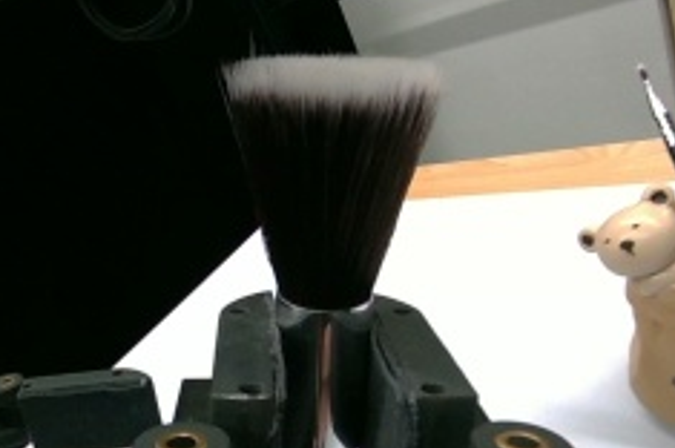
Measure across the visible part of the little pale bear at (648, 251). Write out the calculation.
Actual span ≈ 2.9 cm
Opposite edges: (622, 211), (669, 283)
Apparent span = √((669 - 622)² + (283 - 211)²) = 86 px
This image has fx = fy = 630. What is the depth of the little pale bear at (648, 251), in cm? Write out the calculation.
Distance = focal length × actual span / apparent span = 630 × 2.9 / 86 = 21.2 cm
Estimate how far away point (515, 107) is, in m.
1.531
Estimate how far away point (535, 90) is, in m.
1.474
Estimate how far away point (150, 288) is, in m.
1.466
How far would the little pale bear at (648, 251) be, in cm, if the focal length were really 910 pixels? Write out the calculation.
Distance = focal length × actual span / apparent span = 910 × 2.9 / 86 = 30.7 cm
